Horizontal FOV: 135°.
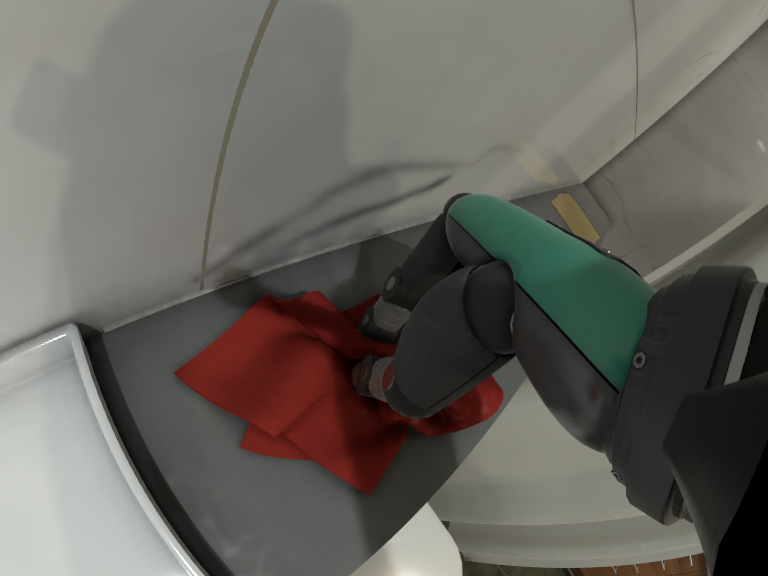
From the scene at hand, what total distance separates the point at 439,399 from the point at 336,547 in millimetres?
126

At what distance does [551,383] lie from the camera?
72mm

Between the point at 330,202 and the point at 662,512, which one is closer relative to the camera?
the point at 662,512

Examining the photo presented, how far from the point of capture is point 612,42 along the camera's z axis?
0.163 m

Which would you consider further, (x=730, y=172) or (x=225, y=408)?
(x=730, y=172)

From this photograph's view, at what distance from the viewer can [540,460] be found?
59.9cm

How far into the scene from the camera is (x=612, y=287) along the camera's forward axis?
2.60 inches

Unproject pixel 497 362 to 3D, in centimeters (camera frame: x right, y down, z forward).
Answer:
(3.7, 2.4, 9.9)

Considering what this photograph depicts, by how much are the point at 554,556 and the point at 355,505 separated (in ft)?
2.791

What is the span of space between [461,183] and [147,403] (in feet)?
1.008

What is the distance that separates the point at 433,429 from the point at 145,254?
0.200m

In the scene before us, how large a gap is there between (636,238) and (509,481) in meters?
1.016

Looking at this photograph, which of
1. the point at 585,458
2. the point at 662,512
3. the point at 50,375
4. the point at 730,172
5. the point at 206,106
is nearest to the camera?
the point at 662,512

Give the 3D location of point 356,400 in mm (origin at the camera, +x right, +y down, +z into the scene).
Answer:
(-18, 73, 201)

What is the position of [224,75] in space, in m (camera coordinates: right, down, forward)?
(-0.047, -0.063, 0.074)

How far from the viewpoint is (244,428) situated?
16.1cm

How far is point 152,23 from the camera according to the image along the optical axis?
45 mm

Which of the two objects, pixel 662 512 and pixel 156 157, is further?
pixel 156 157

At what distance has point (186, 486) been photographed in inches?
5.01

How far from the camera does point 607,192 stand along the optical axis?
1.037 m

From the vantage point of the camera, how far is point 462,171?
10.60 inches

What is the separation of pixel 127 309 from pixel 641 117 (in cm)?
98.0

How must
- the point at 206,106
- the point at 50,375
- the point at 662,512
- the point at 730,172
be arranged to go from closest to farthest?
1. the point at 662,512
2. the point at 206,106
3. the point at 50,375
4. the point at 730,172
